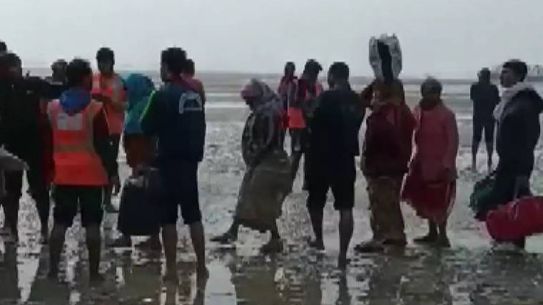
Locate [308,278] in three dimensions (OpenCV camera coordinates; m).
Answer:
(0.30, 1.02, 9.42)

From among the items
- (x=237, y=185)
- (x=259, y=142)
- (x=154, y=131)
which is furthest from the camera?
(x=237, y=185)

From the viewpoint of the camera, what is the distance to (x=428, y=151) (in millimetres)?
11307

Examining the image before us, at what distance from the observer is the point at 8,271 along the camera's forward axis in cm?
959

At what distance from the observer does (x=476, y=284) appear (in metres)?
9.26

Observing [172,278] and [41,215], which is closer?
[172,278]

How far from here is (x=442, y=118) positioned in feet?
37.0

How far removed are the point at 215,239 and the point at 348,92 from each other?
207 centimetres

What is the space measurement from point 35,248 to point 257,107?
2.45 meters

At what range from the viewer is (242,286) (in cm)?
903

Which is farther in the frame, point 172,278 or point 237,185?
point 237,185

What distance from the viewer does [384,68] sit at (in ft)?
36.2

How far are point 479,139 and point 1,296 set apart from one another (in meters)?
12.1

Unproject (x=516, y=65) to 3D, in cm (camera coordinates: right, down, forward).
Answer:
(236, -84, 1106)

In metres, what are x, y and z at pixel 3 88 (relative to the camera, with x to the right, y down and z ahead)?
(-2.49, -0.59, 10.72)

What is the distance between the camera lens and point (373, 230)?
1130cm

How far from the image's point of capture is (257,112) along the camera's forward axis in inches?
423

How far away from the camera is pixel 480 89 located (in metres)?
18.2

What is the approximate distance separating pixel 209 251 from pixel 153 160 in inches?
46.5

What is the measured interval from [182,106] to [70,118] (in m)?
0.88

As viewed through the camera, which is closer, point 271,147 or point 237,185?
point 271,147

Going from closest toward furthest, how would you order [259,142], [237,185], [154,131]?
[154,131], [259,142], [237,185]

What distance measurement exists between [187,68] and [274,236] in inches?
84.9
